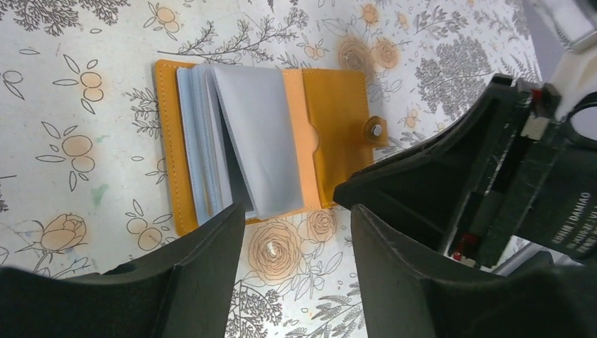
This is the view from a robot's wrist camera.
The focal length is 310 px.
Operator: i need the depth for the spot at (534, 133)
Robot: 0.125m
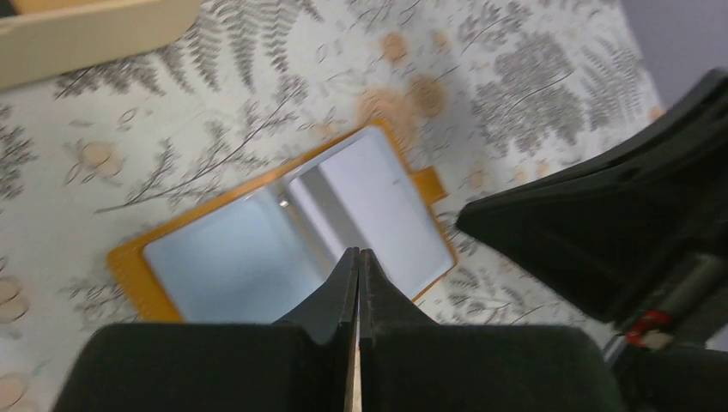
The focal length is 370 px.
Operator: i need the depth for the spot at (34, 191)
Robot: 0.146m
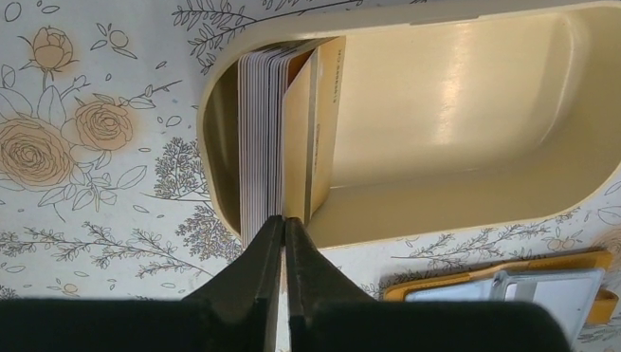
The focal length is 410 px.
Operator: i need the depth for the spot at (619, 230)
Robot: 0.281m
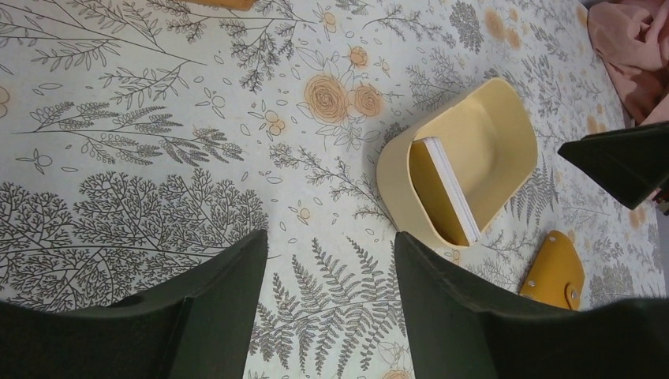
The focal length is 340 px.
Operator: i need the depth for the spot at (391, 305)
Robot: 0.270m
